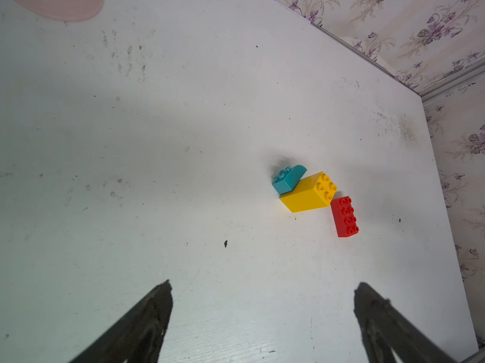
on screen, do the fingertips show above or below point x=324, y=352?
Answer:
above
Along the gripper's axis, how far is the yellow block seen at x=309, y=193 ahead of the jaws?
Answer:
roughly 17 cm
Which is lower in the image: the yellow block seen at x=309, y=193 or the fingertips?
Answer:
the fingertips
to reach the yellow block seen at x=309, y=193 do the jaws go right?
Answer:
yes
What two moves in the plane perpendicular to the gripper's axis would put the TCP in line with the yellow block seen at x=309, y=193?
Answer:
6 cm right / 5 cm down
